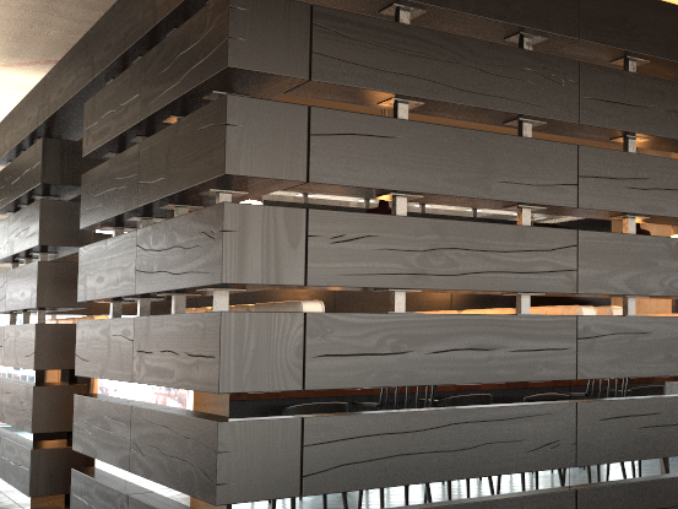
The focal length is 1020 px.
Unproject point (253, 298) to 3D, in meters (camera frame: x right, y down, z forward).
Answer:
(-0.71, 0.40, 10.04)

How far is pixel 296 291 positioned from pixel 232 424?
6.27m

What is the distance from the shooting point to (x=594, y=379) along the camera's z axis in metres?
4.57

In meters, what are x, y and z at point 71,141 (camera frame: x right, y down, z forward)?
(-1.58, -0.71, 7.45)

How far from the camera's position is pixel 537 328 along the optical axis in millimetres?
4409

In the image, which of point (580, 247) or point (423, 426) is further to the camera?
point (580, 247)

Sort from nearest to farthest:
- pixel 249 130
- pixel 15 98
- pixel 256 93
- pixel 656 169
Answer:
pixel 249 130, pixel 256 93, pixel 656 169, pixel 15 98

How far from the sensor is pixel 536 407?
4.38 meters

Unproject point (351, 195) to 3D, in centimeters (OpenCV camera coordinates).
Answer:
(6, -24, 441)

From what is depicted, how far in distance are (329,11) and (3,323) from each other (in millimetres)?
10941

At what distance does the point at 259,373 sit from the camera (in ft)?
13.0

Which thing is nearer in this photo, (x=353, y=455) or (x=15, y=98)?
(x=353, y=455)

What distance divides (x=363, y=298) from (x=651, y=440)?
5942mm

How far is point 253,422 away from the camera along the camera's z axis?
3.95 meters

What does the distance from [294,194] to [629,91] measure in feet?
19.6

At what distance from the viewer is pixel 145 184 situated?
16.4 feet

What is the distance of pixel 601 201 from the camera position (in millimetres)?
4579

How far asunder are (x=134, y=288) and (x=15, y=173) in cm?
355

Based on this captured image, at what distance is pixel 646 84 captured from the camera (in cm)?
472

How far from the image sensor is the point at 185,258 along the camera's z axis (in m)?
4.37

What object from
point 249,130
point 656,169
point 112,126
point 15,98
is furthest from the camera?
point 15,98

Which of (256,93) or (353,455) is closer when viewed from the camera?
(353,455)

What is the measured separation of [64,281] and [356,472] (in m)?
3.77
